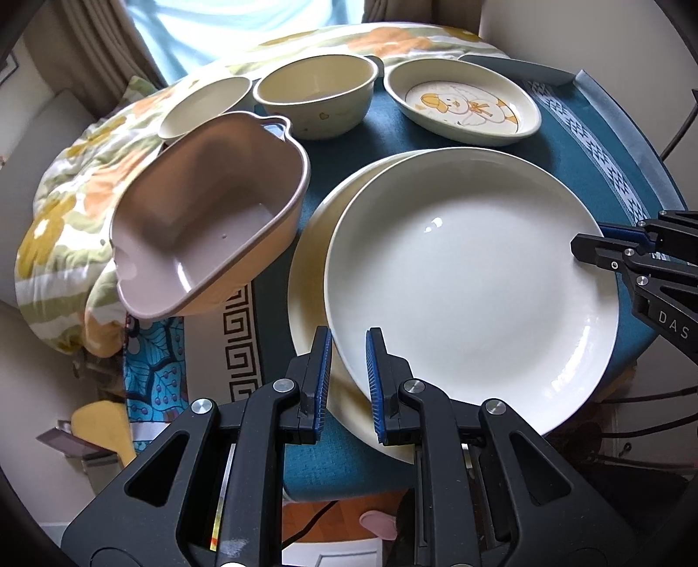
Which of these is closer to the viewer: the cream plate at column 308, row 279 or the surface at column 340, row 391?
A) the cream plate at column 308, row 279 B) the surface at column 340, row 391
B

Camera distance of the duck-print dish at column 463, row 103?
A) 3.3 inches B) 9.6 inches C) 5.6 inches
B

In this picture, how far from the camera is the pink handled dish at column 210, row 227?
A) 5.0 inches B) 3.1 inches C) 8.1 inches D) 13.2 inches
C

